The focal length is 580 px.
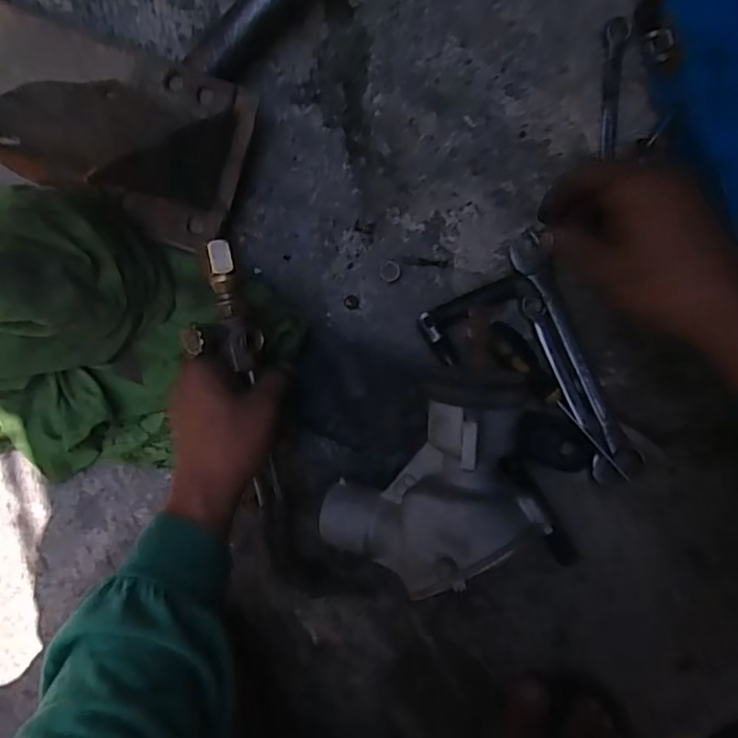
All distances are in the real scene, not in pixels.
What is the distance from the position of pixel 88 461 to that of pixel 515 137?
44.7cm

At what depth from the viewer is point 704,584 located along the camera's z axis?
0.473 meters

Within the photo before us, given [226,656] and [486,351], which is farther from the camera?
[486,351]

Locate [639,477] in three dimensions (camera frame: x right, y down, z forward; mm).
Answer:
(216, 87, 466)

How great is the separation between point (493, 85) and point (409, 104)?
65 millimetres

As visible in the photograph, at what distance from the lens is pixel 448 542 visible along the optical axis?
360 millimetres

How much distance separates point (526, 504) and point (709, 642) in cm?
25.2

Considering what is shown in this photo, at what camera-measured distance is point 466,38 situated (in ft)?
1.451

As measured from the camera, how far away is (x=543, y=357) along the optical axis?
472 millimetres

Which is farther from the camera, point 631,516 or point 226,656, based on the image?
point 631,516

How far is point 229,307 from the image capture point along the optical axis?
414mm

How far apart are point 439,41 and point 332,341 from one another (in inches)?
9.73

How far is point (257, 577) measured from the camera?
502 mm

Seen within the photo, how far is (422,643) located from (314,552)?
119mm

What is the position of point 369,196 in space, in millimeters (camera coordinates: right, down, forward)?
(0, -144, 486)

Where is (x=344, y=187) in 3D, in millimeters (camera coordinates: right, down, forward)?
(-20, -151, 485)

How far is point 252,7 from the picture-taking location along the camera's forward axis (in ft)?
1.454

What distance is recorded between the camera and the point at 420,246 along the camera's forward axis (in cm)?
48.0

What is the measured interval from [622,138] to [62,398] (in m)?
0.506

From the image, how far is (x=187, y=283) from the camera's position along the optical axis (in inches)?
18.43

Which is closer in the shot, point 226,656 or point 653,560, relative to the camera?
point 226,656
